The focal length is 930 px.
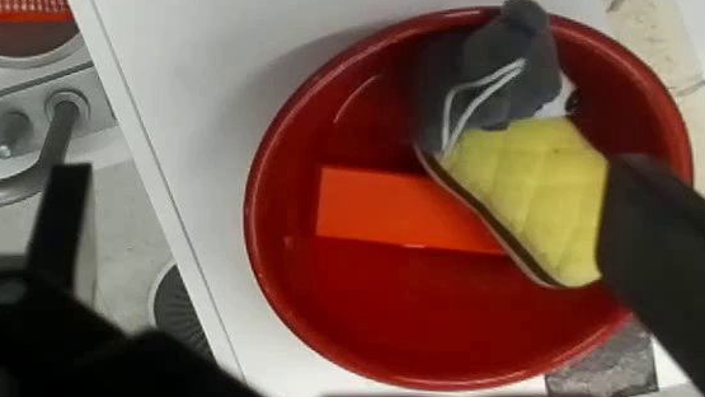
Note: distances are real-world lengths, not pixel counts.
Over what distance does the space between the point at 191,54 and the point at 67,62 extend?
0.43 m

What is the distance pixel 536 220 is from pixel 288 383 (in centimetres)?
16.4

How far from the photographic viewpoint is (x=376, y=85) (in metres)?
0.38

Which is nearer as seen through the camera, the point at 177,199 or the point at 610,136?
the point at 610,136

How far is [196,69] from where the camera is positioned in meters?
0.37

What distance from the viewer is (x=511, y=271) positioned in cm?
41.1

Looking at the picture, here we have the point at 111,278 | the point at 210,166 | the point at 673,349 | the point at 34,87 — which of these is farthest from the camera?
the point at 111,278

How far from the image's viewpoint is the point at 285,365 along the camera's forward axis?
452 mm

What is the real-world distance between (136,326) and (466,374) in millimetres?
1165

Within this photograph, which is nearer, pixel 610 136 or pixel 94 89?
pixel 610 136

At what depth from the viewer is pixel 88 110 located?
2.514 ft

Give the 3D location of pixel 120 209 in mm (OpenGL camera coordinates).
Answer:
(-346, -18, -1366)

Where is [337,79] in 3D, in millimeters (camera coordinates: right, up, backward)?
(-6, 42, -334)

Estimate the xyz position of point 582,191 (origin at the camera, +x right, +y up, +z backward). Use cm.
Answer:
(7.9, 0.4, -34.8)

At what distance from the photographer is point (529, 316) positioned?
1.298 feet

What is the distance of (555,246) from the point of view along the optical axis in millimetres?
353

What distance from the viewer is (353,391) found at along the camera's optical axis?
0.47m

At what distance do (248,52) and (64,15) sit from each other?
1.467 ft

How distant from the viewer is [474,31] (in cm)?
32.6

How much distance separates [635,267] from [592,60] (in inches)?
7.13

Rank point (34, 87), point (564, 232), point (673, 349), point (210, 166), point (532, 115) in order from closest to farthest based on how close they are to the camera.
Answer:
1. point (673, 349)
2. point (532, 115)
3. point (564, 232)
4. point (210, 166)
5. point (34, 87)

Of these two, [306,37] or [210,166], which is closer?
[306,37]
